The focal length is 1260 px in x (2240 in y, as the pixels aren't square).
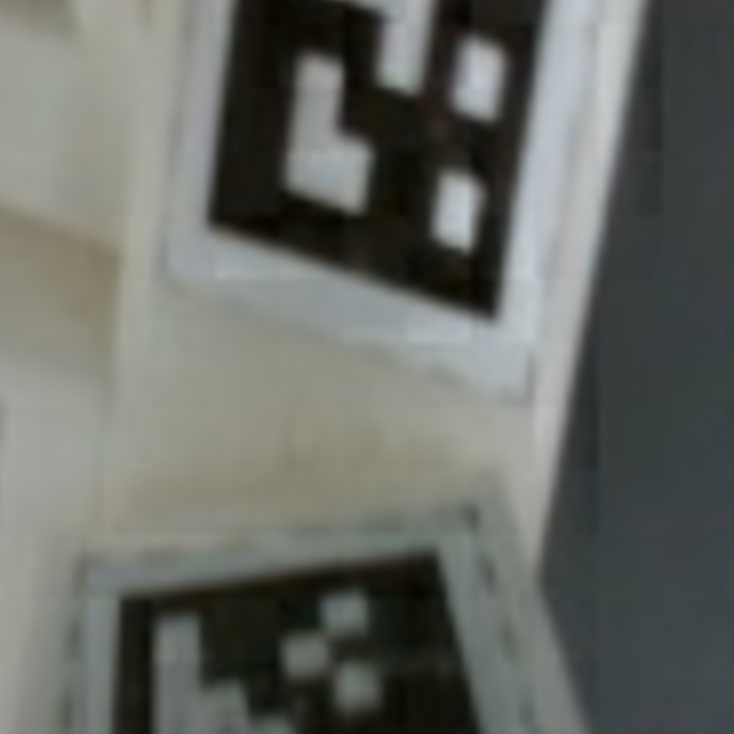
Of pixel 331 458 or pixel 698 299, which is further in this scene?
pixel 698 299

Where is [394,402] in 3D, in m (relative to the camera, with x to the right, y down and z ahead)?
(0.002, 0.001, 0.090)

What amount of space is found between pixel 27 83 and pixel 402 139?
0.093ft

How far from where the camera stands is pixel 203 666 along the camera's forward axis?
7.5cm

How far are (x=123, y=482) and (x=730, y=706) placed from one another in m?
0.129

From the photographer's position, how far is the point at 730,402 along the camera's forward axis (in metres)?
0.184

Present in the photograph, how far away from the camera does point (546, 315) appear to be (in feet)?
0.296

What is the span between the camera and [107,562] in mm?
90

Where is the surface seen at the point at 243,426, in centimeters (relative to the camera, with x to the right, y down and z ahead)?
(-0.9, 0.2, 9.0)

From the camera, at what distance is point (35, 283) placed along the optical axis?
91 millimetres

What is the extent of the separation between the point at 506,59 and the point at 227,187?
0.064 feet

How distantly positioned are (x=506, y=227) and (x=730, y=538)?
11.0cm

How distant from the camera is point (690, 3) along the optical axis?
0.171 meters

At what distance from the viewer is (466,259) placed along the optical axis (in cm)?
8.9

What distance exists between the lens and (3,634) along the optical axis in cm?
9.1

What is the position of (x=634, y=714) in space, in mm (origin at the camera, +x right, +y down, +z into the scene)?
(40, 29, 194)

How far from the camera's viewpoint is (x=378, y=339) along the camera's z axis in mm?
89

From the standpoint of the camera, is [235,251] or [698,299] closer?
[235,251]

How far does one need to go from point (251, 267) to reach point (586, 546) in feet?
0.358
